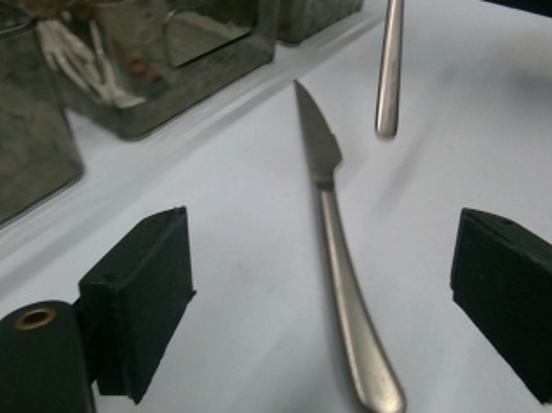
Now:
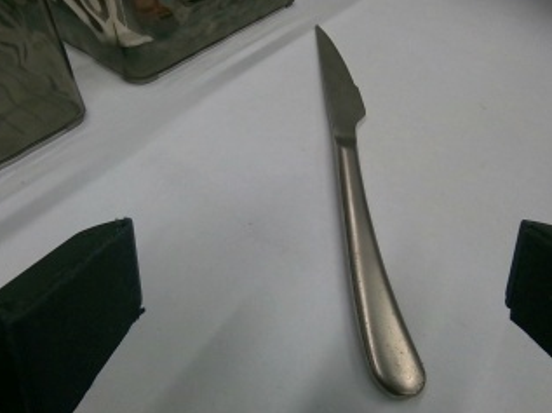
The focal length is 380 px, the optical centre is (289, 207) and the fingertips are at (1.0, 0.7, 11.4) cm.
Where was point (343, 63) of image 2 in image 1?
[320, 113]
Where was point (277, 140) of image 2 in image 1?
[262, 187]
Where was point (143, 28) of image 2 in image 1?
[137, 91]
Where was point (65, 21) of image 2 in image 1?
[65, 88]
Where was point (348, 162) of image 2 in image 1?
[327, 204]
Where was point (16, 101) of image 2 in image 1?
[22, 164]
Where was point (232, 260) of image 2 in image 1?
[224, 301]
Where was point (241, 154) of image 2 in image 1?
[229, 201]
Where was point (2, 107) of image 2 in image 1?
[10, 169]
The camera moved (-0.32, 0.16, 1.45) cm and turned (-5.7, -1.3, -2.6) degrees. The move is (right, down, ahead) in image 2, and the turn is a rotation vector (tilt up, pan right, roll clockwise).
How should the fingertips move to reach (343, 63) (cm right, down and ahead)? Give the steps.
Match in image 1: (320, 113)
Lens distortion: small, but the shift is too small to rely on once the turn is undone
Estimated depth ≈ 23.5 cm
Right of the camera = (x - centre x) · depth / focal length = (343 - 289) · 23.5 / 380 = 3.3 cm
Down from the camera = (y - centre y) · depth / focal length = (63 - 207) · 23.5 / 380 = -8.9 cm
From the fingertips = (right, down, depth) - fingertips = (3.3, -8.9, 23.5) - (1.0, 0.7, 11.4) = (2.3, -9.6, 12.1) cm
Between the fingers? no
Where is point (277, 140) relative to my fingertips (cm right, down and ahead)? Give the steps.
Match in image 1: (262, 187)
Lens distortion: small
Without the rotation = (262, 187) rotated by (5.7, 1.3, 2.6) degrees = (272, 148)
Parallax in y = 148 - 140 = 8 px, too small to triangulate
Estimated depth ≈ 18.8 cm
Right of the camera = (x - centre x) · depth / focal length = (277 - 289) · 18.8 / 380 = -0.6 cm
Down from the camera = (y - centre y) · depth / focal length = (140 - 207) · 18.8 / 380 = -3.3 cm
From the fingertips = (right, down, depth) - fingertips = (-0.6, -3.3, 18.8) - (1.0, 0.7, 11.4) = (-1.6, -4.0, 7.4) cm
Between the fingers? no
